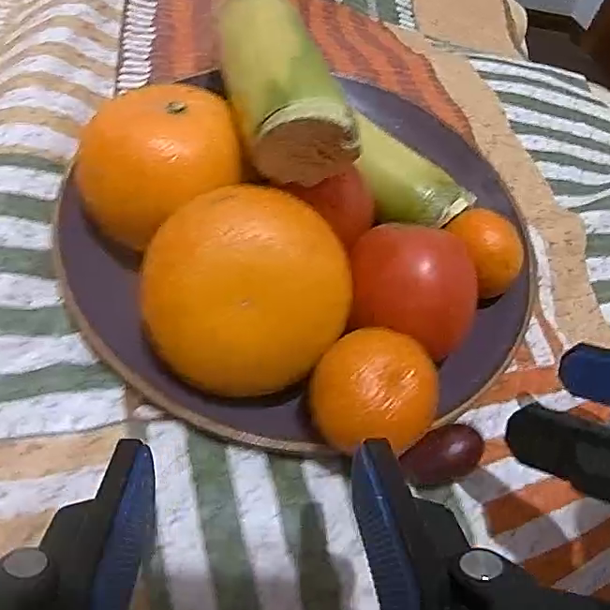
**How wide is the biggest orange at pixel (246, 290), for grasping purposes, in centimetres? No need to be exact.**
6

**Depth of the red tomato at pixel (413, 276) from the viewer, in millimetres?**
174

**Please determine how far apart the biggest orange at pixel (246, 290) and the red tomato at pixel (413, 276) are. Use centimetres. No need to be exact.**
5

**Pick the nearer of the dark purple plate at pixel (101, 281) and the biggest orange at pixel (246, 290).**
biggest orange

